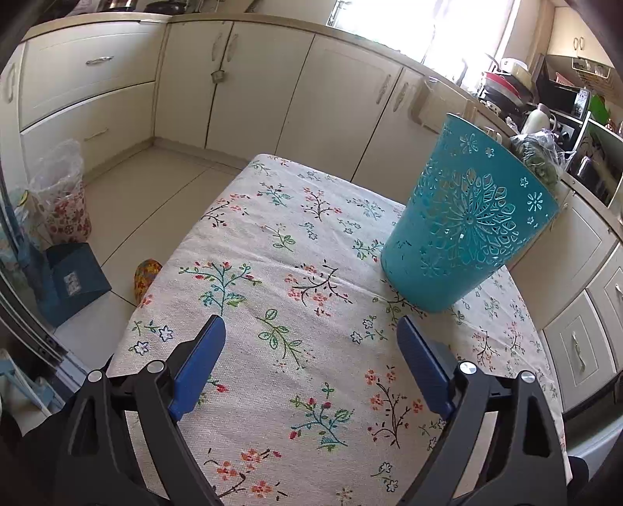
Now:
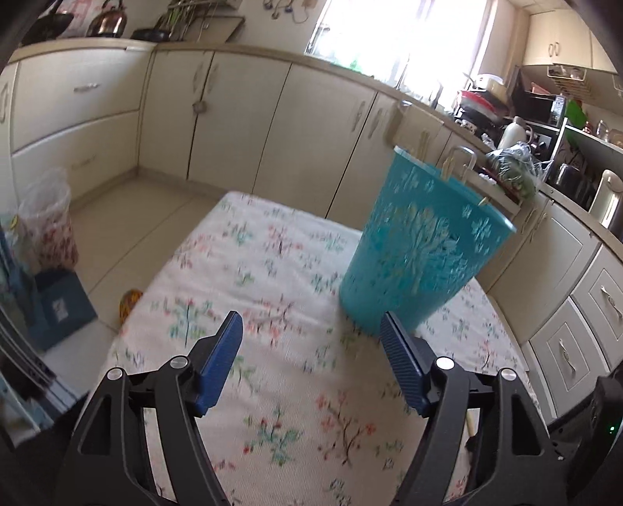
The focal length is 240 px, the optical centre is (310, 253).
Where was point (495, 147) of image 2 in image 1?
[518, 131]
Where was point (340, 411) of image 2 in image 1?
[389, 387]
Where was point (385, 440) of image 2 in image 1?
[430, 418]
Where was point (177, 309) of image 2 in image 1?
[210, 273]
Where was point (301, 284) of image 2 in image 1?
[344, 249]
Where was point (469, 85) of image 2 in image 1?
[493, 67]
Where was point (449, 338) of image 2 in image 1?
[483, 316]
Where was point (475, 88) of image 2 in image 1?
[500, 71]
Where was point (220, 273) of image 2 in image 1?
[257, 234]
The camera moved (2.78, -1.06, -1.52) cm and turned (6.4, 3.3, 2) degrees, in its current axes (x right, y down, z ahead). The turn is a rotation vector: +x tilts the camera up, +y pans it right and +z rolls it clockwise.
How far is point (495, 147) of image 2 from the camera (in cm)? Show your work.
Match in image 1: (518, 131)
Lens distortion: too large to triangulate
Depth by eye ≈ 87.0 cm
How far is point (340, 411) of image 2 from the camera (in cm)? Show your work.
Match in image 1: (389, 387)
Lens distortion: too large to triangulate
Depth by eye ≈ 14.8 cm
